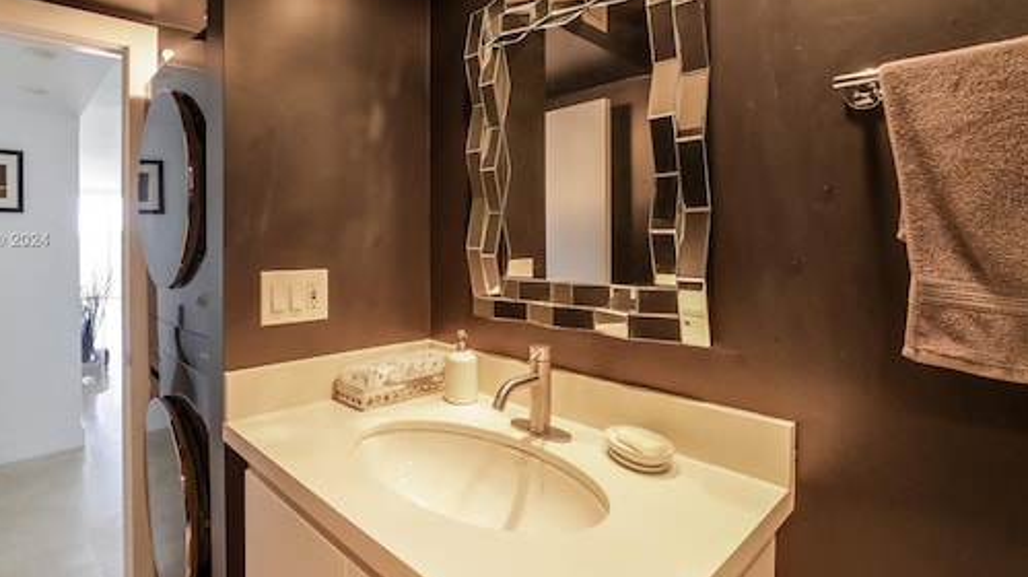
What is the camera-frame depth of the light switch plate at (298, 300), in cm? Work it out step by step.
Edge pixels: (259, 297), (328, 297)
Actual span across the view ≈ 17.1 cm
Apparent span = 328 − 259 = 69 px
Focal length ≈ 500 px
Distance from the camera = focal length × actual span ÷ apparent span = 500 × 17.1 ÷ 69 = 123.9 cm
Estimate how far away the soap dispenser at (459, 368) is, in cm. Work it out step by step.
Edge pixels: (461, 329), (461, 405)
Actual span across the view ≈ 18.8 cm
Apparent span = 405 − 329 = 76 px
Distance from the camera = focal length × actual span ÷ apparent span = 500 × 18.8 ÷ 76 = 123.7 cm
